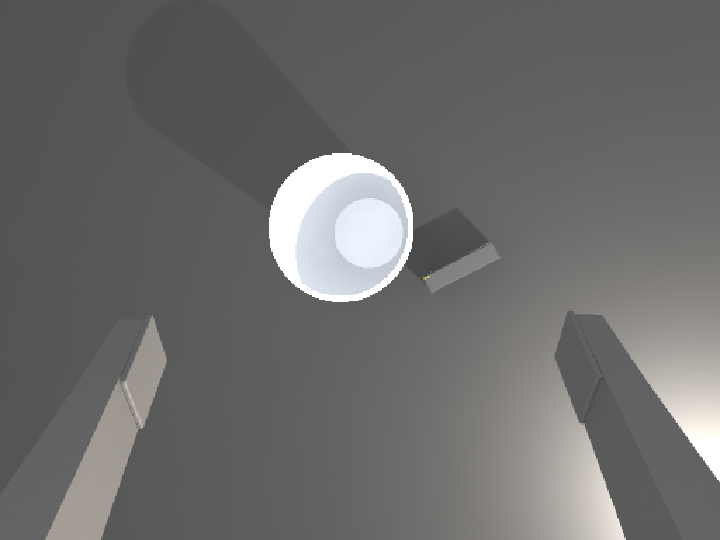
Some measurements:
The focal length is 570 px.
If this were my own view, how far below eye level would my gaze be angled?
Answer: approx. 80°
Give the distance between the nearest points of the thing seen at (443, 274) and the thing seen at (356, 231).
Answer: approx. 19 millimeters
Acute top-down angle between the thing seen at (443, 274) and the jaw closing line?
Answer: approx. 27°
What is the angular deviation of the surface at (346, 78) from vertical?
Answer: approx. 90°
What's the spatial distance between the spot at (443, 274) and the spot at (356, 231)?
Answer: approx. 74 millimeters
